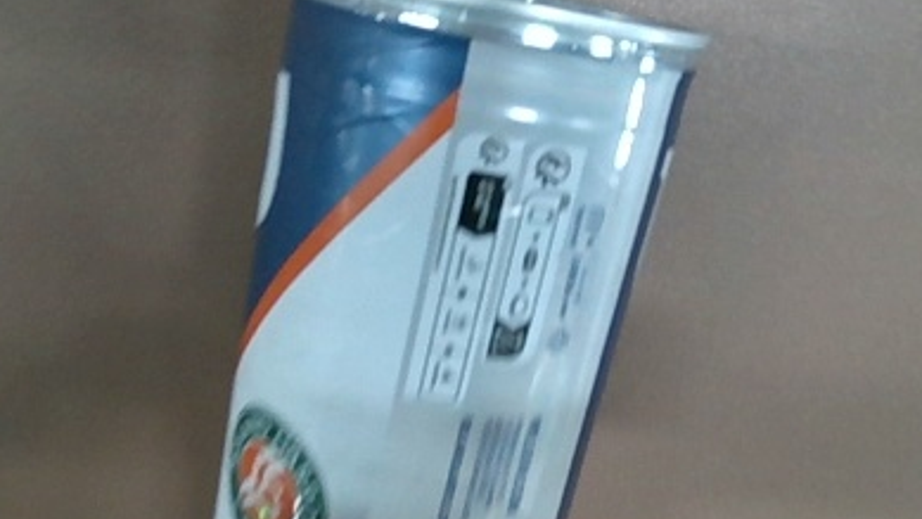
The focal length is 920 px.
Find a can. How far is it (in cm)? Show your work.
Position in the image: (437, 456)
Edges: (235, 379), (589, 431)
Size in the image = sqrt((589 - 235)**2 + (431 - 379)**2) = 358 px
Real size ~ 6.2 cm
Depth = focal length * real size / size in the image = 920 * 6.2 / 358 = 15.9 cm
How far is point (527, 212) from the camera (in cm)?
13.6
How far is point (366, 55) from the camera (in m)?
0.132
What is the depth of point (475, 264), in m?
0.138
